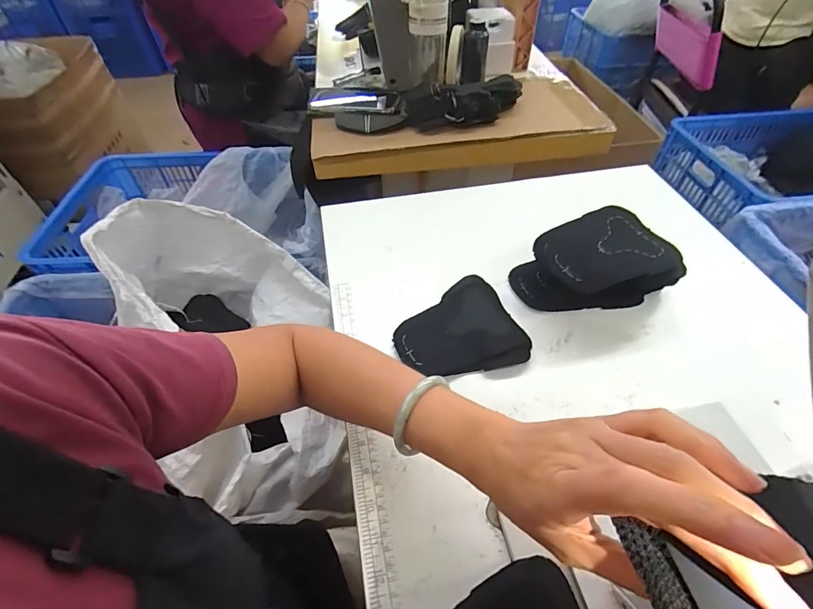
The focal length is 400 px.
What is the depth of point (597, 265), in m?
0.430
